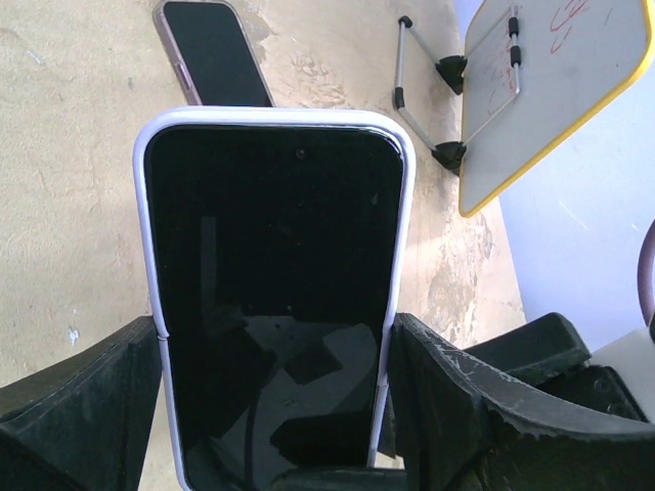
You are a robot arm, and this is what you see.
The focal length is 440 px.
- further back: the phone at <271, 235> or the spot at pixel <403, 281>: the spot at pixel <403, 281>
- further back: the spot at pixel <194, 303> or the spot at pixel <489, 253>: the spot at pixel <489, 253>
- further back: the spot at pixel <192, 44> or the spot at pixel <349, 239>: the spot at pixel <192, 44>
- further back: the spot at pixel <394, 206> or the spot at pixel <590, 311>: the spot at pixel <590, 311>
